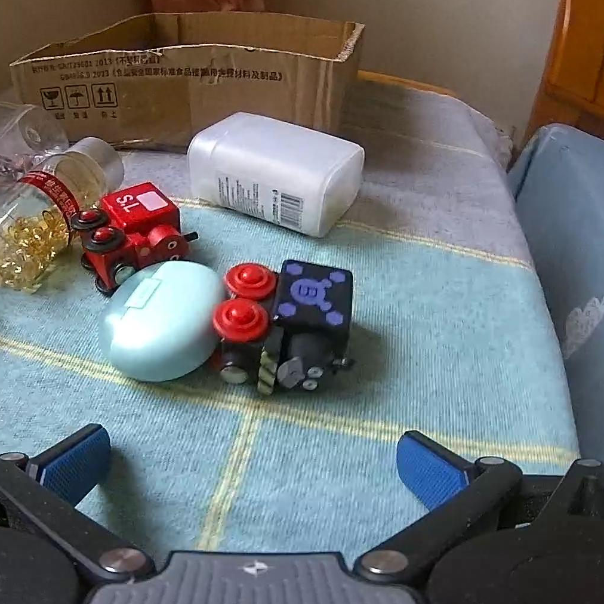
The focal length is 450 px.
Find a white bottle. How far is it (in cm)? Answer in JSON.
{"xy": [276, 173], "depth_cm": 21.7}
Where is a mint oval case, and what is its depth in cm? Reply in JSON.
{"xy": [160, 326], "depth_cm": 16.2}
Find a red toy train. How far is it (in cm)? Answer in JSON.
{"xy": [132, 230], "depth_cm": 19.9}
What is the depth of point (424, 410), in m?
0.17
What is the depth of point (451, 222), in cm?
25.5
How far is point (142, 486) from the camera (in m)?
0.14
